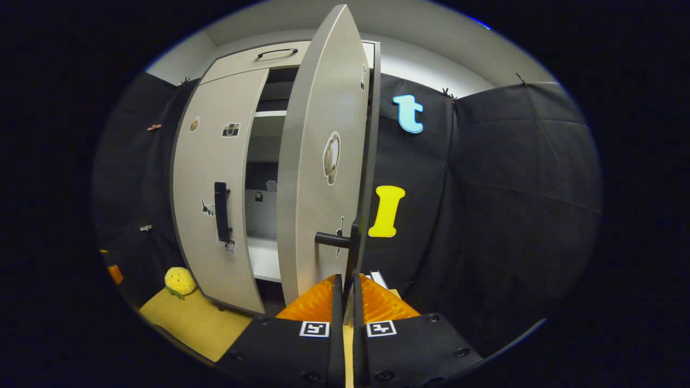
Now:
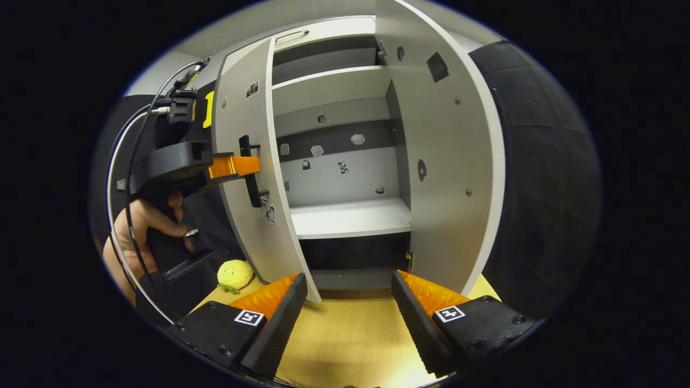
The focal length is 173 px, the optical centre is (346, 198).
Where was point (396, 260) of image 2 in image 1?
hidden
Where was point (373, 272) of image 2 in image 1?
hidden
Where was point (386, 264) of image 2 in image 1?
hidden
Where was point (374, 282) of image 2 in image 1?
hidden
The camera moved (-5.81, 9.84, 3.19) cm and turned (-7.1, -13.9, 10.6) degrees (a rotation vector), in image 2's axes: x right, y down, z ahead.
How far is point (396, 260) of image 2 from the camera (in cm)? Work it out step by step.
Match in image 1: hidden, so can't triangulate
Depth ≈ 50.8 cm
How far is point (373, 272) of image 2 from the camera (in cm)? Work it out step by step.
Match in image 1: hidden, so can't triangulate
Depth ≈ 47.3 cm
